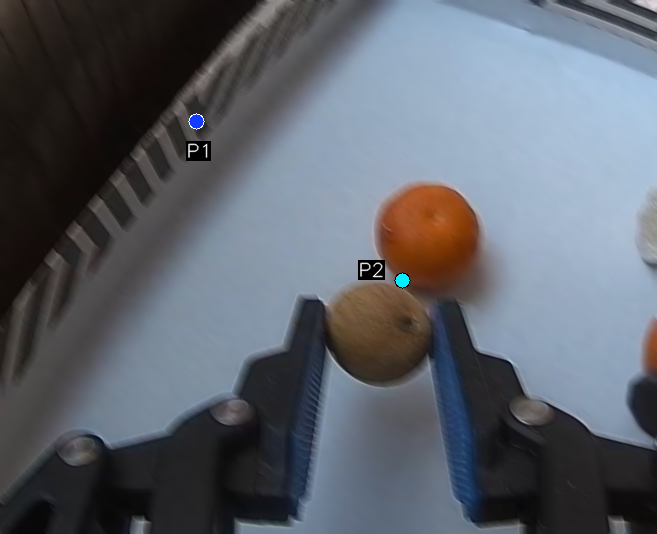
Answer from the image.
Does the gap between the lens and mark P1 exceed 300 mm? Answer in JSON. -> {"answer": false}
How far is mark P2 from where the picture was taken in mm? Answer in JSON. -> {"answer_mm": 164}
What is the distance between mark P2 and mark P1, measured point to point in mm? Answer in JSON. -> {"answer_mm": 90}
